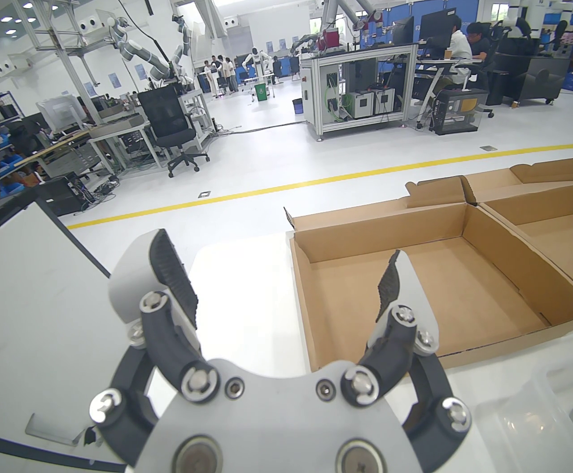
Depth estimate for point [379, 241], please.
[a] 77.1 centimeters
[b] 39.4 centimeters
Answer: b
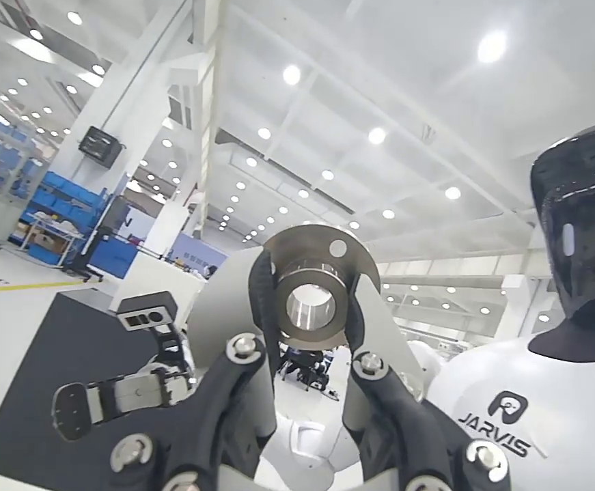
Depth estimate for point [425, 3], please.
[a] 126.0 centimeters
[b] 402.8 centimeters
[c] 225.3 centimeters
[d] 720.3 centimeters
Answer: b
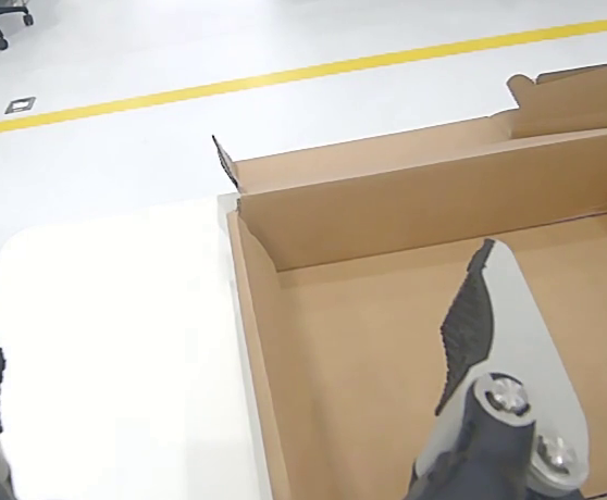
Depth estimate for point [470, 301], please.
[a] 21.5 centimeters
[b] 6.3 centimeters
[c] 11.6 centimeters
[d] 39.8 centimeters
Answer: c
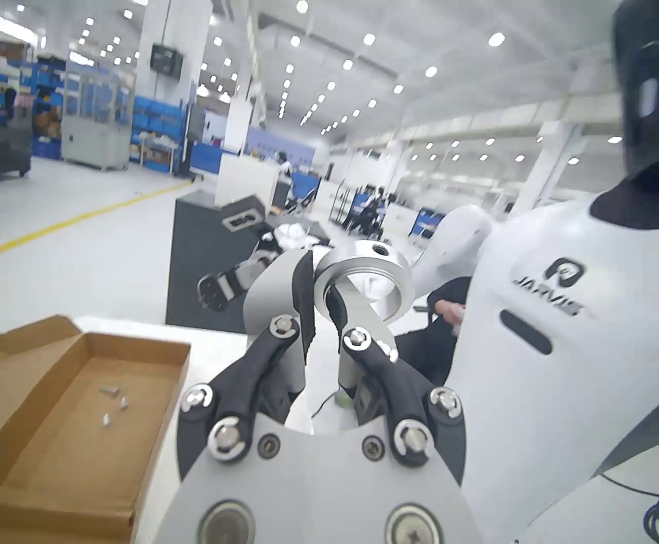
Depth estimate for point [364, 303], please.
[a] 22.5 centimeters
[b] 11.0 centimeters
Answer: b
